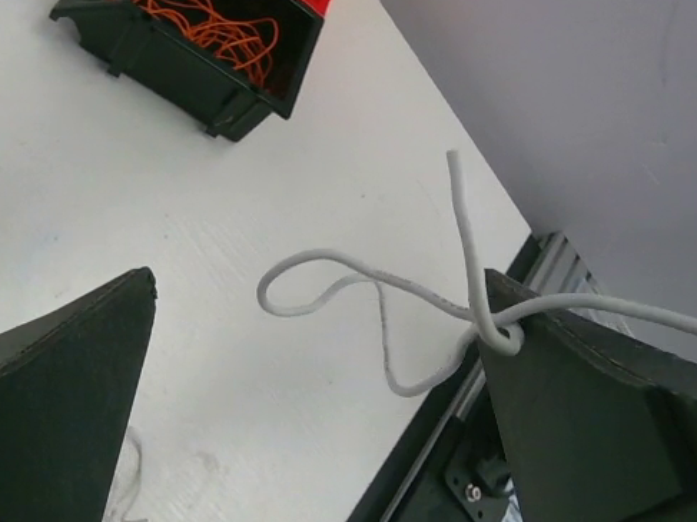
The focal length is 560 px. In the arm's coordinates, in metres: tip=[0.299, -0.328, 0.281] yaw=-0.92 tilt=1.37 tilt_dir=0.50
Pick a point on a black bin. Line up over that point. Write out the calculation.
Black bin: pixel (139, 46)
Spot straight below the gripper: (61, 390)
Offset right in the picture: about -0.002 m
Offset up in the picture: about 0.230 m
Picture right, in the arm's axes = (cos(yaw), sin(yaw)) = (cos(-0.92), sin(-0.92)) = (0.606, -0.796)
Picture up, in the arm's axes = (-sin(yaw), cos(yaw)) = (0.796, 0.606)
Move = offset right * picture right + offset up * picture up = -0.002 * (0.606, -0.796) + 0.230 * (0.796, 0.606) = (0.182, 0.141) m
Goal = tip + move = (0.299, -0.328) + (0.182, 0.141) = (0.481, -0.187) m
Length of the move = sqrt(0.182^2 + 0.141^2) = 0.230 m
Lined up before the move (within 0.02 m)? 0.230 >= 0.02, so no
